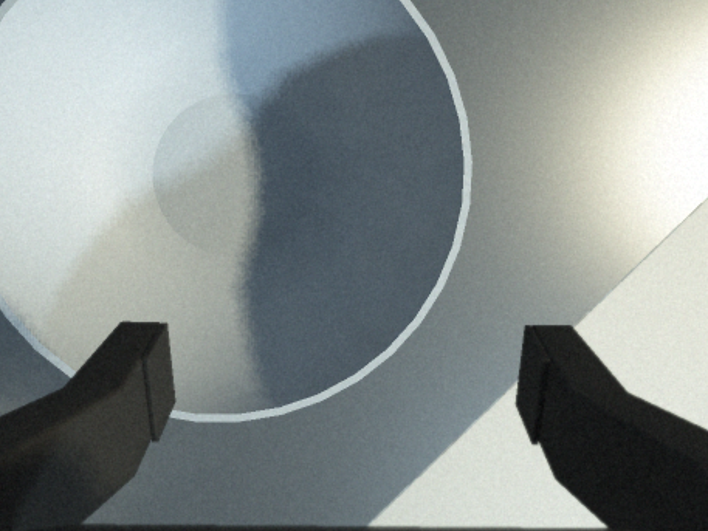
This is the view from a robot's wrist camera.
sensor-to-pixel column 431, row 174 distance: 27.2 cm
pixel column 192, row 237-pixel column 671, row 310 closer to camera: pixel column 192, row 237
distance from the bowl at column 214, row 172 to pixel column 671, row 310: 106.7 cm
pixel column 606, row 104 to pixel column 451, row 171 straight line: 11.1 cm
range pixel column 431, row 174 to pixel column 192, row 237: 11.4 cm
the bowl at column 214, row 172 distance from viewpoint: 30.1 cm
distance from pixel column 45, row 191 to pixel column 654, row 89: 28.2 cm
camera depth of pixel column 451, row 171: 25.8 cm
